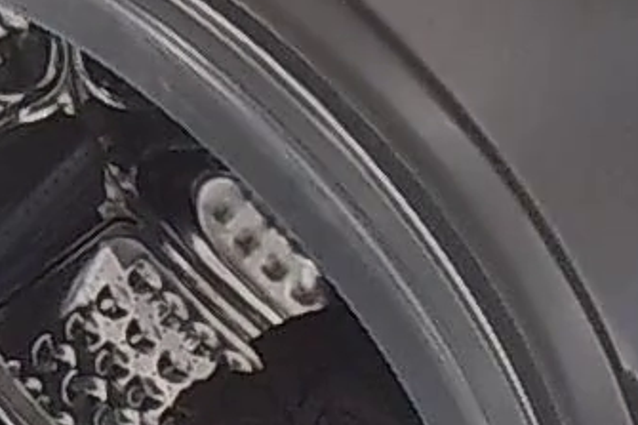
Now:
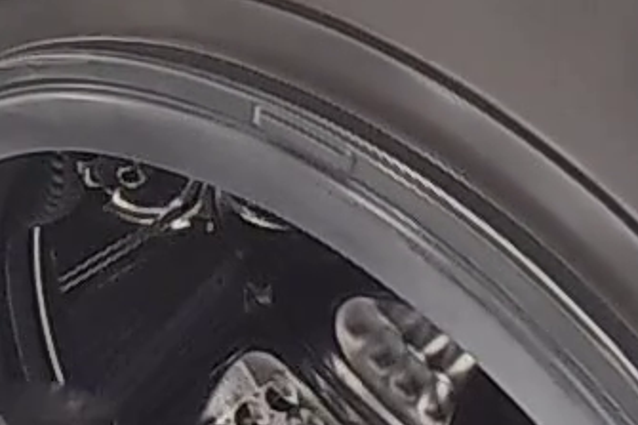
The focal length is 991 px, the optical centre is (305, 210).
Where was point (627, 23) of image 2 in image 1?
out of view
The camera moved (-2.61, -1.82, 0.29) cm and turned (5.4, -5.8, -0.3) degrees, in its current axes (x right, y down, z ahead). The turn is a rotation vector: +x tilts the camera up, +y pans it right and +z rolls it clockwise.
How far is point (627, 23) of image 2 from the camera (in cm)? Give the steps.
In image 1: out of view, so can't triangulate
Depth ≈ 13.6 cm
